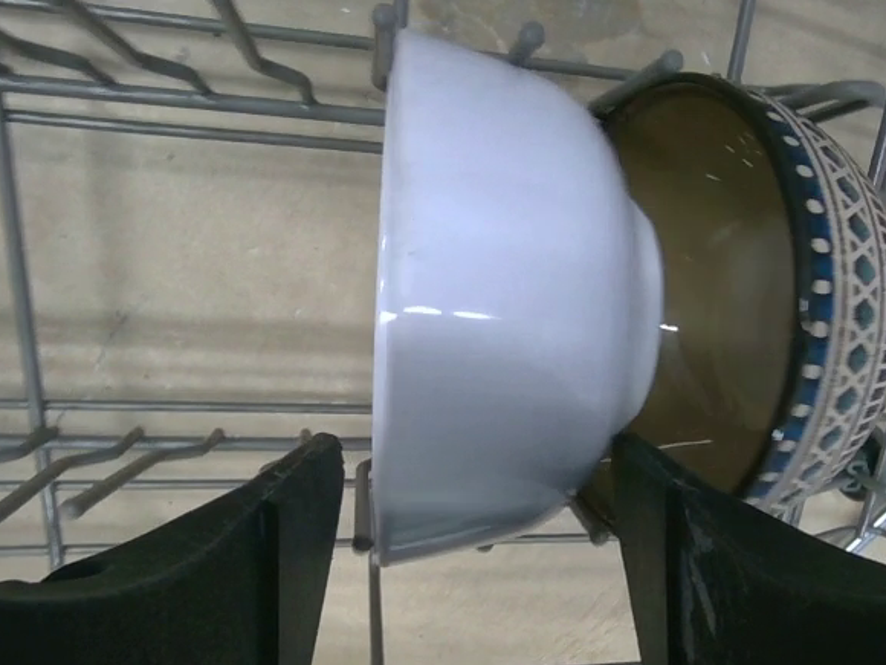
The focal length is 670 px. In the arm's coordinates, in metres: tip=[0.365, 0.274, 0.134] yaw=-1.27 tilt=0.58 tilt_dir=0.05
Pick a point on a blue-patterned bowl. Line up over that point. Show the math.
Blue-patterned bowl: at (833, 292)
Where the gripper would land: (477, 445)
Gap right in the picture ≈ 0.060 m
Gap up in the picture ≈ 0.039 m
Picture right, in the arm's axes = (cos(yaw), sin(yaw)) = (cos(-1.27), sin(-1.27)) = (0.296, -0.955)
Picture up, in the arm's axes = (-sin(yaw), cos(yaw)) = (0.955, 0.296)
Move = gap right × picture right + gap up × picture up = 0.060 × (0.296, -0.955) + 0.039 × (0.955, 0.296) = (0.055, -0.046) m
New position = tip + move = (0.365, 0.274) + (0.055, -0.046) = (0.420, 0.228) m
Length of the move = √(0.055² + (-0.046)²) = 0.072 m
Already lined up (within 0.02 m)? 0.072 ≥ 0.02, so no
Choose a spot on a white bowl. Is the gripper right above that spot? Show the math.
White bowl: at (498, 306)
Where the gripper would land: (477, 445)
Gap right in the picture ≈ 0.000 m
Gap up in the picture ≈ 0.039 m
Picture right, in the arm's axes = (cos(yaw), sin(yaw)) = (cos(-1.27), sin(-1.27)) = (0.296, -0.955)
Picture up, in the arm's axes = (-sin(yaw), cos(yaw)) = (0.955, 0.296)
Move = gap right × picture right + gap up × picture up = 0.000 × (0.296, -0.955) + 0.039 × (0.955, 0.296) = (0.037, 0.012) m
New position = tip + move = (0.365, 0.274) + (0.037, 0.012) = (0.402, 0.286) m
Length of the move = √(0.037² + 0.012²) = 0.039 m
Lined up (within 0.02 m)? 0.039 ≥ 0.02, so no
